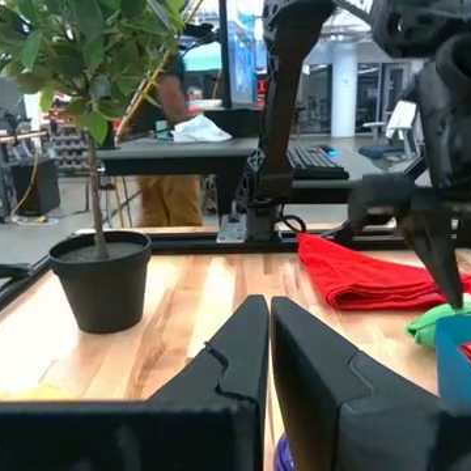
Question: Tell me if the plant pot at pixel (102, 283) is further right than the fingers. Answer yes or no.
Answer: No.

Question: Guess how far the plant pot at pixel (102, 283) is from the lens.
Answer: 485 mm.

